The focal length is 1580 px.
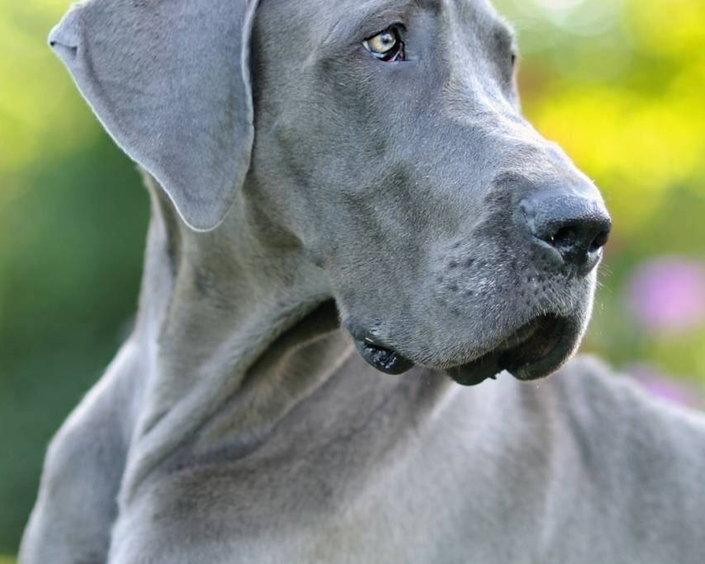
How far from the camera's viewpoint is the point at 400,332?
341 cm

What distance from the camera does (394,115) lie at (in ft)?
11.6

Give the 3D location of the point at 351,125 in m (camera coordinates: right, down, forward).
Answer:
(0.00, -0.35, 3.57)

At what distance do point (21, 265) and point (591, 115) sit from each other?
8.07 m

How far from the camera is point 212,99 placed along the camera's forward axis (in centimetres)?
361

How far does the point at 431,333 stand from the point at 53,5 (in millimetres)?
21234

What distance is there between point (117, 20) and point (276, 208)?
57 centimetres

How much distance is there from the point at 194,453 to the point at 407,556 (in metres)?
0.56

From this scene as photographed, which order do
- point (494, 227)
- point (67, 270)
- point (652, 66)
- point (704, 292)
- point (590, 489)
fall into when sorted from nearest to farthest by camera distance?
point (494, 227) → point (590, 489) → point (704, 292) → point (652, 66) → point (67, 270)

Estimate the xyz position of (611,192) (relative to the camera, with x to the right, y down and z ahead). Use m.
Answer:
(3.17, -1.10, 19.30)

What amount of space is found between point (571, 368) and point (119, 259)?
15869mm

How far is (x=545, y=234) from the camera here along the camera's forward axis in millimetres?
3228

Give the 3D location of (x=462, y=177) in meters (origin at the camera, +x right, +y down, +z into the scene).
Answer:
(0.23, -0.22, 3.36)

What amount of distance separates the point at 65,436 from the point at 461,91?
1.48 m

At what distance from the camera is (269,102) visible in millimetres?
3671

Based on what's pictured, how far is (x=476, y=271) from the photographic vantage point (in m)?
3.29

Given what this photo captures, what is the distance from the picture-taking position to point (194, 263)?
3873 mm

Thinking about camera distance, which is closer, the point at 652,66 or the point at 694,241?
the point at 652,66

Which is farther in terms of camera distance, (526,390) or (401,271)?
(526,390)

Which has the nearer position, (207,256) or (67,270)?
(207,256)

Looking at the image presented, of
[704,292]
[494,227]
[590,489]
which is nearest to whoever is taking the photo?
[494,227]

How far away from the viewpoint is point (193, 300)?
390 centimetres

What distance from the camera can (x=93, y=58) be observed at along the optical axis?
143 inches
